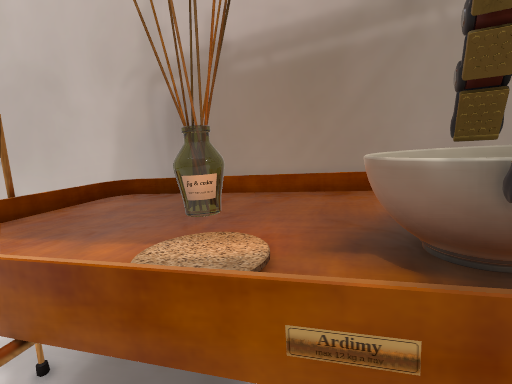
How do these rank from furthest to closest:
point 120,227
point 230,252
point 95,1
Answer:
point 95,1 → point 120,227 → point 230,252

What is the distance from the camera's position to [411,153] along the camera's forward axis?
9.91 inches

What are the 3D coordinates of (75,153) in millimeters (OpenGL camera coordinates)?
(-475, 101, -740)

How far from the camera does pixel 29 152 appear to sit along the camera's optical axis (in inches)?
31.19

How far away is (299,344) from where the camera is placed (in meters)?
0.11

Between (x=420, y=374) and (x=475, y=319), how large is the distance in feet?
0.09

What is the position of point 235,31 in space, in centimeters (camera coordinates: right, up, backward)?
(-4.1, 31.9, -55.8)

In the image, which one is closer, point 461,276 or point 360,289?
point 360,289

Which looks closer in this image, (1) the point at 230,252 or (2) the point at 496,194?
(2) the point at 496,194

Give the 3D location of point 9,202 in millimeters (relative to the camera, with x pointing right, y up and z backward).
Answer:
(-340, -14, -387)

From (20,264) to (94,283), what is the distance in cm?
4.6

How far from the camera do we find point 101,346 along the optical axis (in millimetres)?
137

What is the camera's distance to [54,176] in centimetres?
77.8

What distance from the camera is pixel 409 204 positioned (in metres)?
0.16

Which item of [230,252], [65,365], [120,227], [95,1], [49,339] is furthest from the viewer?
[95,1]

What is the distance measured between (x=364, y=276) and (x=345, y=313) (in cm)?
7.5

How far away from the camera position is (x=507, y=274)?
0.16 meters

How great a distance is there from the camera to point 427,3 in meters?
0.46

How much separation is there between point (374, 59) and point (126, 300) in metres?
0.53

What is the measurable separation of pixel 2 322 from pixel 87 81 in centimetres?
69.1

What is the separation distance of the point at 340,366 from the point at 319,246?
0.12 meters

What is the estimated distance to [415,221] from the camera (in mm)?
167

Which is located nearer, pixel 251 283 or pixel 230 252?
pixel 251 283
